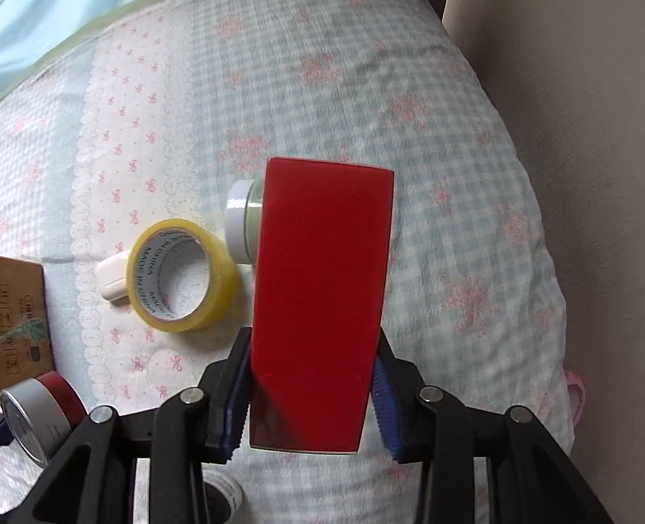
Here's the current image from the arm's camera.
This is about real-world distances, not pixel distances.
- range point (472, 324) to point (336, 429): 20.0 centimetres.
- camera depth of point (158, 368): 26.1 centimetres.
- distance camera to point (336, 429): 9.6 centimetres.
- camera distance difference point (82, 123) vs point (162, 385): 4.2 centimetres.
